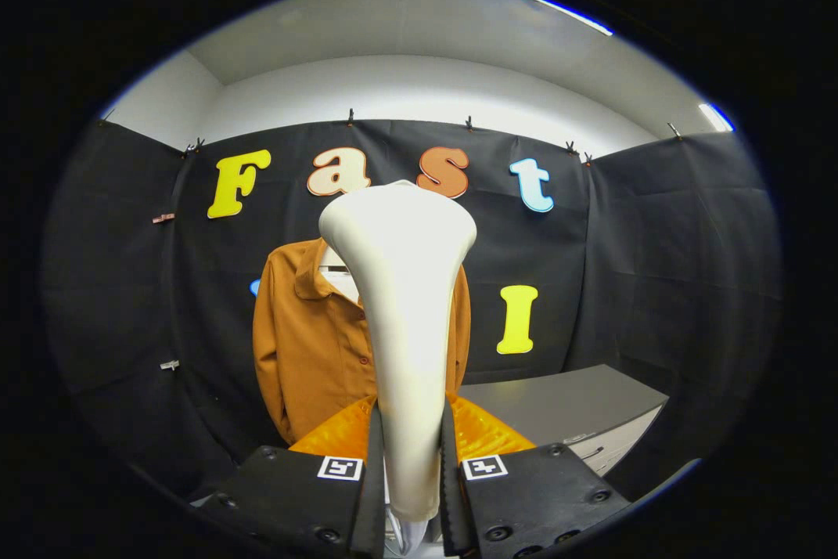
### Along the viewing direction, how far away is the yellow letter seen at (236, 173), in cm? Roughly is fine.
About 75 cm from the camera.

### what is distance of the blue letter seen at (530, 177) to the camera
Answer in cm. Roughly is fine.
That's 88 cm.

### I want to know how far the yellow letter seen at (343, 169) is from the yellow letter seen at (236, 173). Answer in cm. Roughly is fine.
Around 47 cm.

